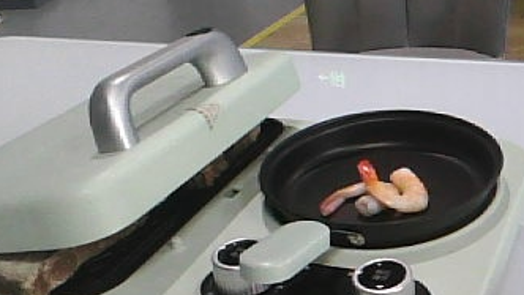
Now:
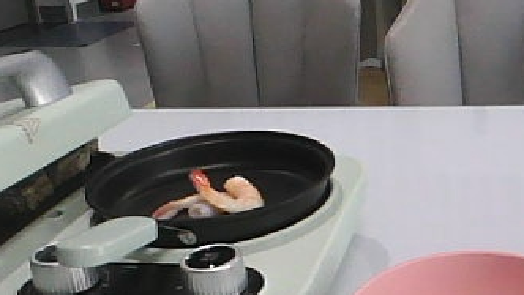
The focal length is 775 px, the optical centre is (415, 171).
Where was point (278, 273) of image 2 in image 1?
[446, 289]
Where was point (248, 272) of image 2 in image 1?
[416, 288]
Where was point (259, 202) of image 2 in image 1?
[425, 199]
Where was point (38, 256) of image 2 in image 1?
[220, 256]
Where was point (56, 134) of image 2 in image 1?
[233, 118]
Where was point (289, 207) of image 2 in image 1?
[457, 213]
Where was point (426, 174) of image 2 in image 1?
out of view
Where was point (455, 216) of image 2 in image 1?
out of view
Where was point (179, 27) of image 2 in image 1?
out of view
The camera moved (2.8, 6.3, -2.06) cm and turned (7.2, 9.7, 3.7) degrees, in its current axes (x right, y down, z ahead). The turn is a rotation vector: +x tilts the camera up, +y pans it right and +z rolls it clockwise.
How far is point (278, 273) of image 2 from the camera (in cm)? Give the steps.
Same point in image 1: (446, 289)
Lens distortion: small
With the camera's turn undone = (446, 289) rotated by (-7.2, -9.7, -3.7) degrees = (324, 394)
Parallax in y = 394 − 273 = 121 px
Pixels from centre = 394 − 171 = 223 px
Depth = (focal length × move down − pixels from centre × move ahead) / parallax = (775 × 6.3 − 223 × (-2.06)) / 121 = (4882.5 − (-459.38)) / 121 = 5341.88 / 121 = 44.1 cm
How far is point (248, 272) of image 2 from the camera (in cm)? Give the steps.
Same point in image 1: (416, 288)
Lens distortion: small
With the camera's turn undone = (416, 288) rotated by (-7.2, -9.7, -3.7) degrees = (293, 397)
Parallax in y = 397 − 272 = 125 px
Pixels from centre = 397 − 171 = 226 px
Depth = (focal length × move down − pixels from centre × move ahead) / parallax = (775 × 6.3 − 226 × (-2.06)) / 125 = (4882.5 − (-465.56)) / 125 = 5348.06 / 125 = 42.8 cm
